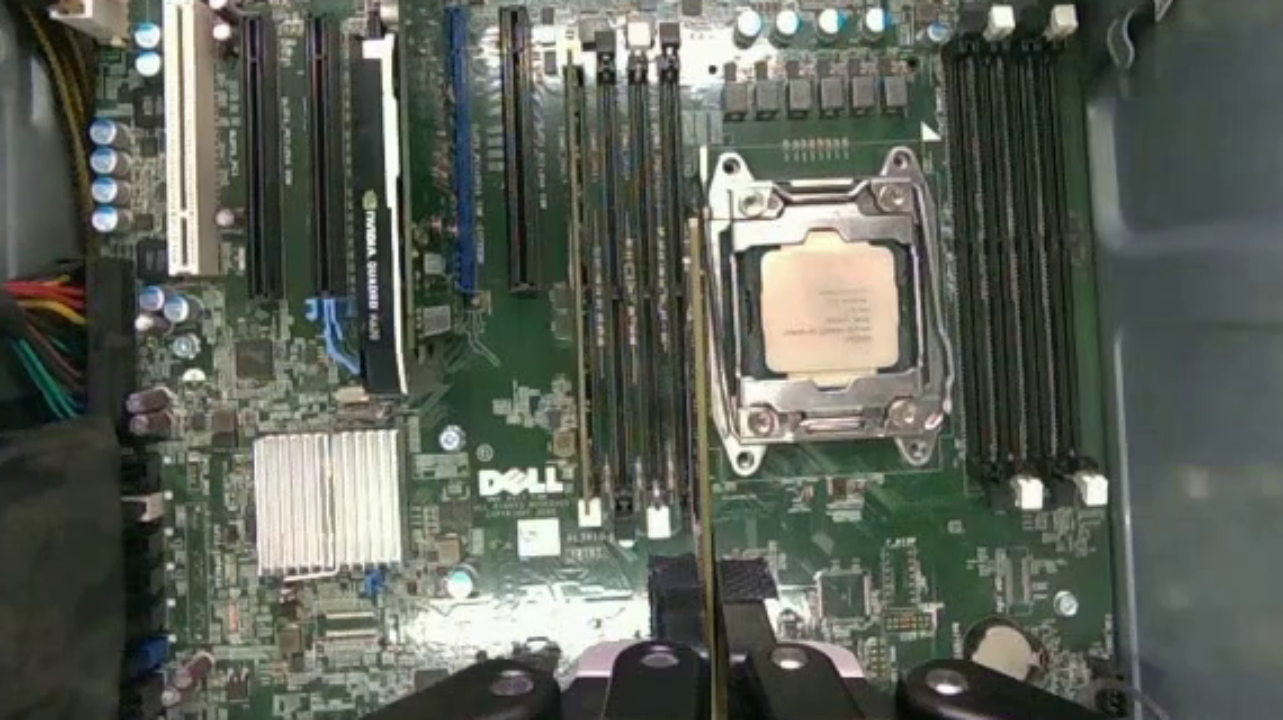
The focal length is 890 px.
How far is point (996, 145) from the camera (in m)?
0.29
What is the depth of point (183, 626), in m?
0.28
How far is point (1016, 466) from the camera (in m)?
0.28
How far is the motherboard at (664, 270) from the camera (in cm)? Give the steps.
Real size ≈ 30.3 cm
Edges: (141, 314), (1088, 235)
Size in the image = √((1088 - 141)² + (314 - 235)²) = 950 px
Distance = focal length × real size / size in the image = 890 × 30.3 / 950 = 28.4 cm
